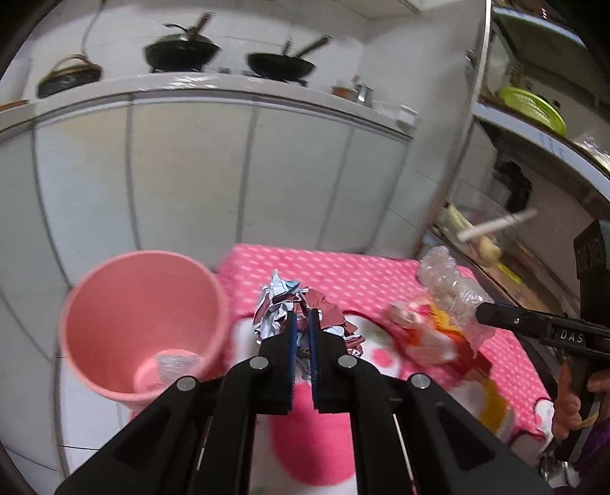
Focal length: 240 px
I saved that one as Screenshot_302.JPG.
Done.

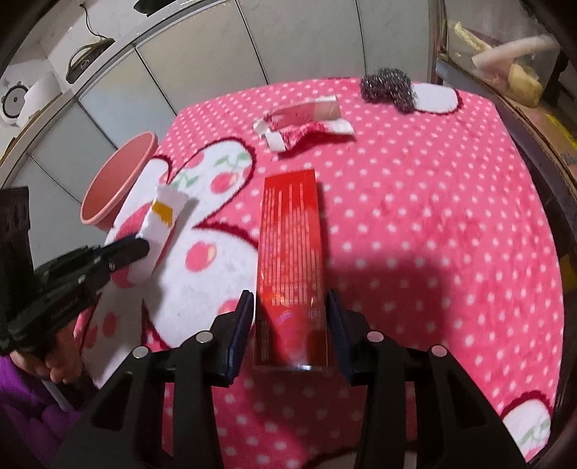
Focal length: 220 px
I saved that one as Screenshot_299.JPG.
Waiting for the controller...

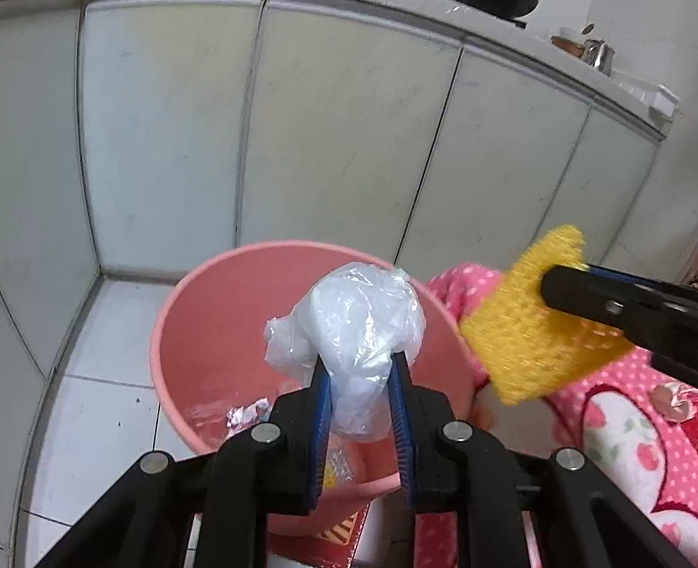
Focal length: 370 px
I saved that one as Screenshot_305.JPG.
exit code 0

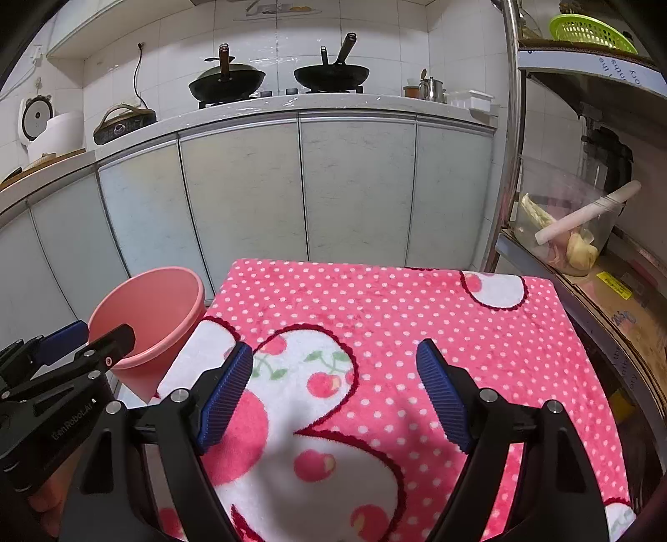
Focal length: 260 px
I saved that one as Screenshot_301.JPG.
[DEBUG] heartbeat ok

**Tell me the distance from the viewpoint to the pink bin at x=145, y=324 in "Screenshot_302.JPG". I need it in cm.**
33.1

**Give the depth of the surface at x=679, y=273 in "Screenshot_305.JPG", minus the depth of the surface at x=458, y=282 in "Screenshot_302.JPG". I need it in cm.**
59.0

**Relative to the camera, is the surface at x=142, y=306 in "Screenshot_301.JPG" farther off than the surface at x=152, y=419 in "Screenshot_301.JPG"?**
yes

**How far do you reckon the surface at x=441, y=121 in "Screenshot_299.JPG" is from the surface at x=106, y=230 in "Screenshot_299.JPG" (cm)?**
53.2

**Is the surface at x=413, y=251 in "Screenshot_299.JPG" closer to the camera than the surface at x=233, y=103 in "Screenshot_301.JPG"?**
yes

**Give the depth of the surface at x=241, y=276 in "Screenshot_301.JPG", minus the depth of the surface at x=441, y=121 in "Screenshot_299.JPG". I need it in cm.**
17.0

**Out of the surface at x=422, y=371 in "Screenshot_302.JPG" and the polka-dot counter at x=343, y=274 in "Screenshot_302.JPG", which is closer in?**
surface at x=422, y=371 in "Screenshot_302.JPG"

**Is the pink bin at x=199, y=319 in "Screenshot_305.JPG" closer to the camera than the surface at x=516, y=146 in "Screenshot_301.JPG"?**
yes

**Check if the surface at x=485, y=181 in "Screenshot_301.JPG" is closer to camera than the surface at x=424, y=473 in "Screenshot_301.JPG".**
no

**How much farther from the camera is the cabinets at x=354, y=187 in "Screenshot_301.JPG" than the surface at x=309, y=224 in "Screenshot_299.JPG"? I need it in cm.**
69.8

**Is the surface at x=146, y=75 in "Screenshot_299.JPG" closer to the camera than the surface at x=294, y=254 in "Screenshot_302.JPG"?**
no

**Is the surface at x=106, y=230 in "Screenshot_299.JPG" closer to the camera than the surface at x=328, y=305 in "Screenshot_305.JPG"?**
no

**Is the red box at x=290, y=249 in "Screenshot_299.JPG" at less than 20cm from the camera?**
yes

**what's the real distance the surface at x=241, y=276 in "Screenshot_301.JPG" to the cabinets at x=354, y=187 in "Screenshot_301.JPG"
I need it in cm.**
59.7

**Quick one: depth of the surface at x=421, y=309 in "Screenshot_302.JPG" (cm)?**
29.6

